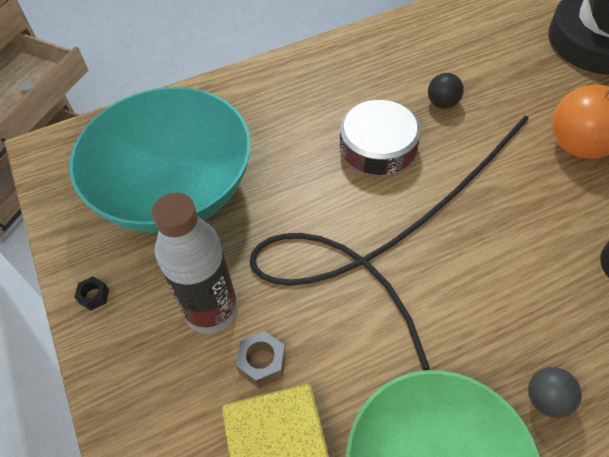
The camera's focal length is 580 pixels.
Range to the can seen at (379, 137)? approximately 0.605 m
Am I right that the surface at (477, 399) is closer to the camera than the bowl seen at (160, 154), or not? yes
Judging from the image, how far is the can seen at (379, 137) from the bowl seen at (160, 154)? approximately 0.240 m
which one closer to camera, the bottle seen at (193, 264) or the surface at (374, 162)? the bottle seen at (193, 264)
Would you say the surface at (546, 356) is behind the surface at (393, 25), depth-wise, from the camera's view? no
